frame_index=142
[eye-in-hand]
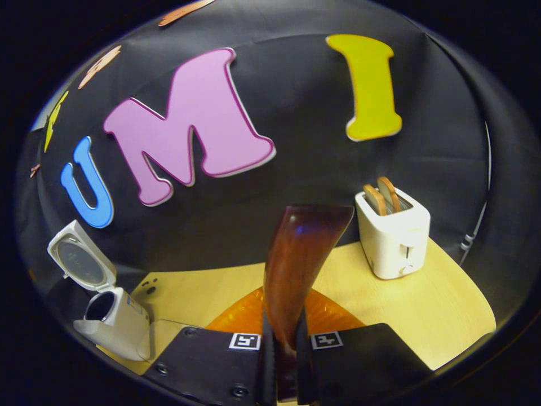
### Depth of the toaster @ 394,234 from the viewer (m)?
0.260 m

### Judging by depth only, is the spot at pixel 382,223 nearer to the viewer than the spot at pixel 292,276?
no

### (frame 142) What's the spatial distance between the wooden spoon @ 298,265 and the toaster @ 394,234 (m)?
0.283 m

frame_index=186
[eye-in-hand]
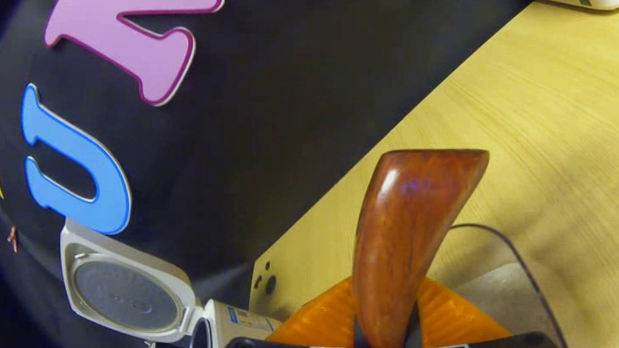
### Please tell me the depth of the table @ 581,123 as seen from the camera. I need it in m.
0.153 m

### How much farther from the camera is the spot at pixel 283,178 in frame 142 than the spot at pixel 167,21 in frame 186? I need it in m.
0.131 m

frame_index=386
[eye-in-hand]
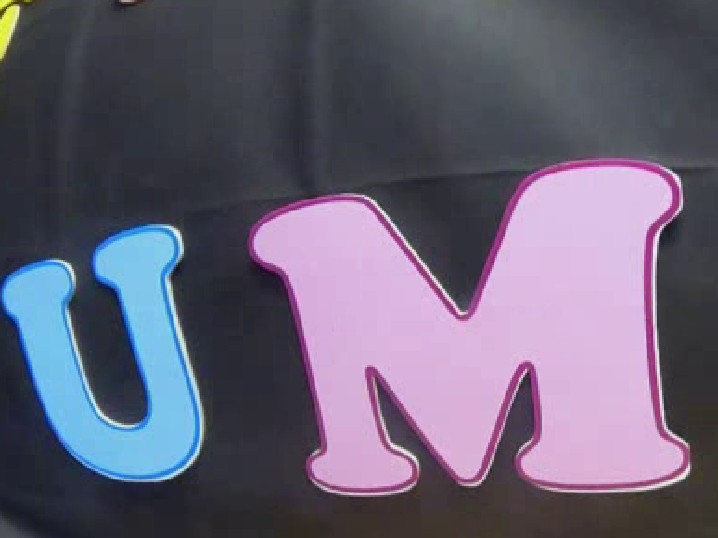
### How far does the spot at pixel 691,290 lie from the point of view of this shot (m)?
0.401 m

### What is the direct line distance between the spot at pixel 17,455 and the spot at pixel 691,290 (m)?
0.813 m

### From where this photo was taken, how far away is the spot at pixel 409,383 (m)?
0.495 m

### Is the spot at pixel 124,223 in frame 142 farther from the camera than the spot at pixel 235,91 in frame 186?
yes

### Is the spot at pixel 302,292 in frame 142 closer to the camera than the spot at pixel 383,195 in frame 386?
yes

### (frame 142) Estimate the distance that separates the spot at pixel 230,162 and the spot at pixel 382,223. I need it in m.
0.319 m

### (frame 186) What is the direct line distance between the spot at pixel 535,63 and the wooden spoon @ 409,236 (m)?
0.346 m

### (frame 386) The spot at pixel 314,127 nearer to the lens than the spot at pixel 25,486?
yes

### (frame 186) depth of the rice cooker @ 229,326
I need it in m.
0.278 m

